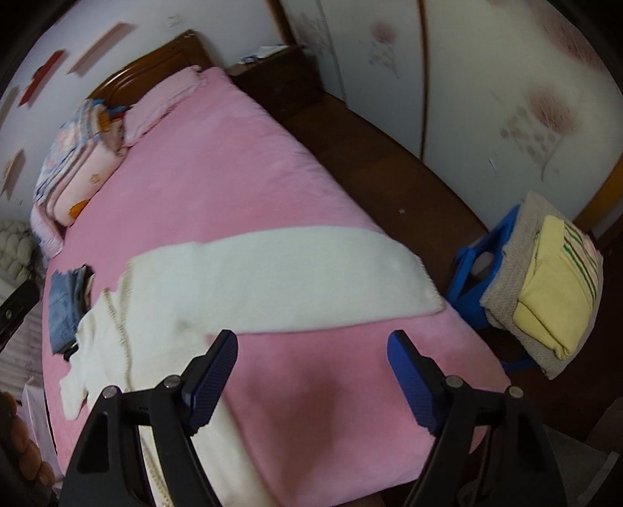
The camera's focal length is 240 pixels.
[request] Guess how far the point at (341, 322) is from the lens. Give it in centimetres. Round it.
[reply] 31
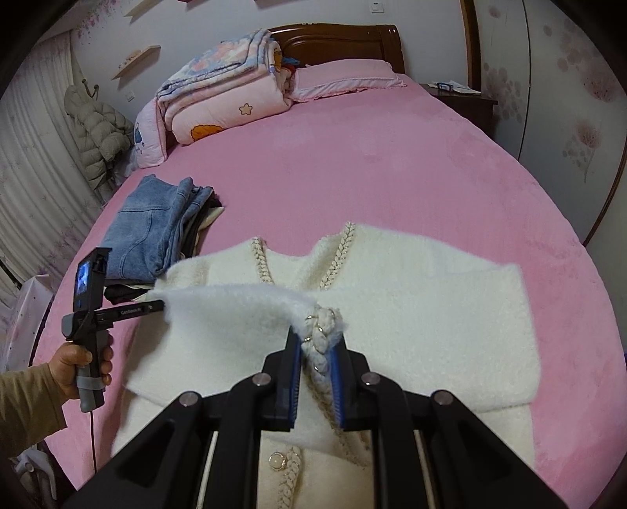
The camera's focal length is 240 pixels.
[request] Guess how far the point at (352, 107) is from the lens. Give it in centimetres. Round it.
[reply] 82
